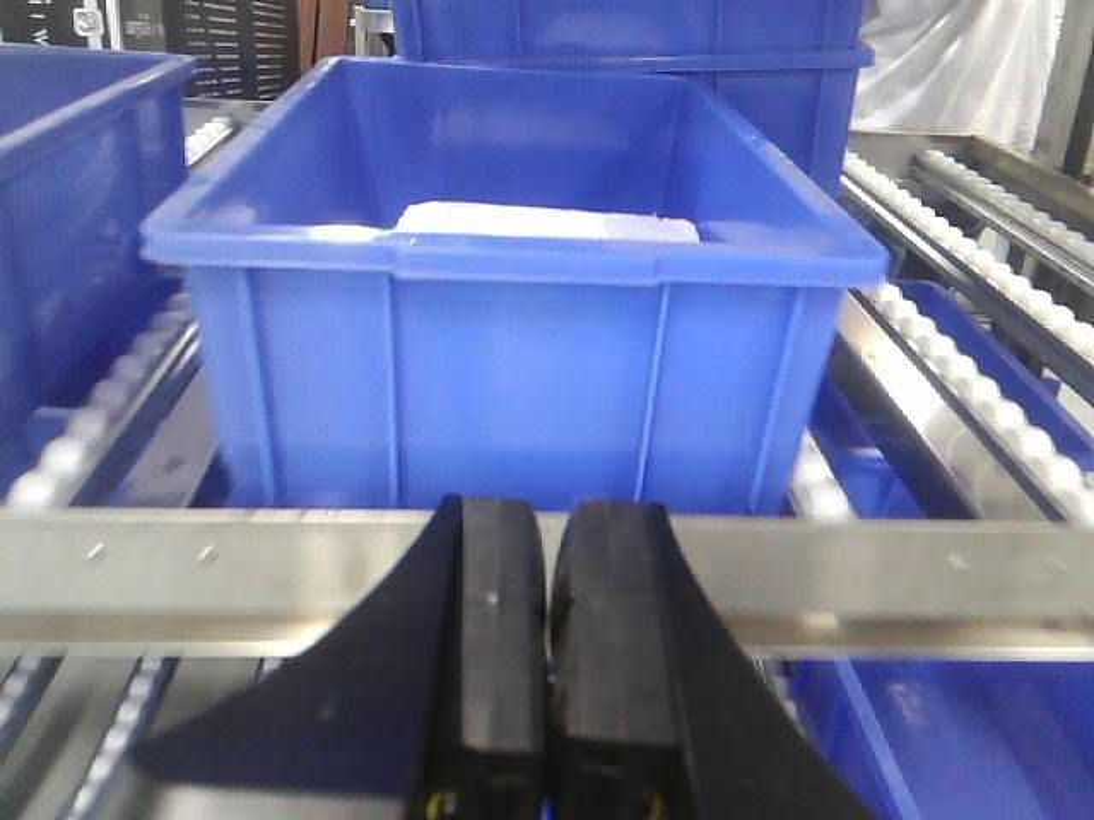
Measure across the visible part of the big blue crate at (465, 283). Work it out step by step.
Physical size ≈ 32.1 cm
Endpoints: (186, 279), (841, 290)
Apparent size = sqrt((841 - 186)^2 + (290 - 279)^2) = 655 px
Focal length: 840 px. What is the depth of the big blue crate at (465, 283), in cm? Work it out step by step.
Distance = focal length * physical size / apparent size = 840 * 32.1 / 655 = 41.2 cm
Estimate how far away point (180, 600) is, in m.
0.44
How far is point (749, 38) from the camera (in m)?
0.81
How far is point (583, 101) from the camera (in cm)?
82.0
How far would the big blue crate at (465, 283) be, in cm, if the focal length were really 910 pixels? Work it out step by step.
Distance = focal length * physical size / apparent size = 910 * 32.1 / 655 = 44.6 cm
